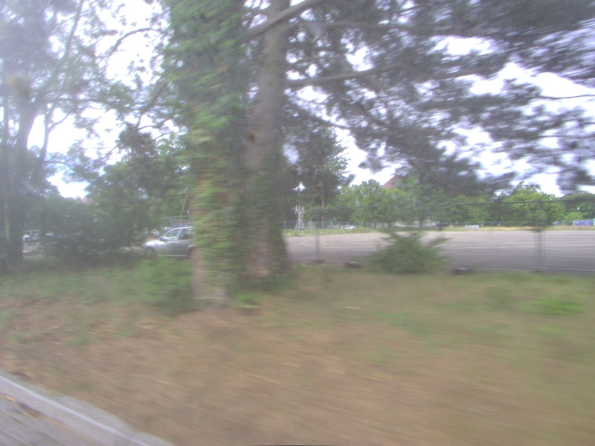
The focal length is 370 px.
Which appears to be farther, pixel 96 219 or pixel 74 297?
pixel 96 219

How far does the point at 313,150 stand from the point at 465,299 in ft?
28.0

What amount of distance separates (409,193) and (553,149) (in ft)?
17.0

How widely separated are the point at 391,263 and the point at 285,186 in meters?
6.22

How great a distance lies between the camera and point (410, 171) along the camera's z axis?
45.3 feet

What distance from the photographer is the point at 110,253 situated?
11.6m

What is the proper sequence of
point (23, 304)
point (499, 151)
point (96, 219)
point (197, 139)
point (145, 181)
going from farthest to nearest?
point (145, 181), point (96, 219), point (499, 151), point (23, 304), point (197, 139)

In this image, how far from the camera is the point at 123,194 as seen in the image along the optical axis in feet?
38.5

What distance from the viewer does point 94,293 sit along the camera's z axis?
594 centimetres

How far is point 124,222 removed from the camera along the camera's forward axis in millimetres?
12775

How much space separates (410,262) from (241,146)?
652 centimetres

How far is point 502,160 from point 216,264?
23.2 ft

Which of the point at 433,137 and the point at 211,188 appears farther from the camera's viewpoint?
the point at 433,137

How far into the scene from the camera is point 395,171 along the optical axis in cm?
1297

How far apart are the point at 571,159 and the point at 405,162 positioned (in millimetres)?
7137

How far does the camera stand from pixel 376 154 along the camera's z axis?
43.4 ft

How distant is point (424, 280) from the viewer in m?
8.05

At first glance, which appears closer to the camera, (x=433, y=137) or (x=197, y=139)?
(x=197, y=139)

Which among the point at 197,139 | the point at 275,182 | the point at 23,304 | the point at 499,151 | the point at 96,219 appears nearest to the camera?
the point at 197,139

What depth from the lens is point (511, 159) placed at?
8.30m

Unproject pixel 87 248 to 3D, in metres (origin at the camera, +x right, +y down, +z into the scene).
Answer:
(-6.73, 0.79, 11.59)

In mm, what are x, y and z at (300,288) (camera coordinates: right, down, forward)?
(47, 1116, 6472)

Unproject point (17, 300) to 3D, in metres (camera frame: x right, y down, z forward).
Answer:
(-4.74, 1.26, 6.09)
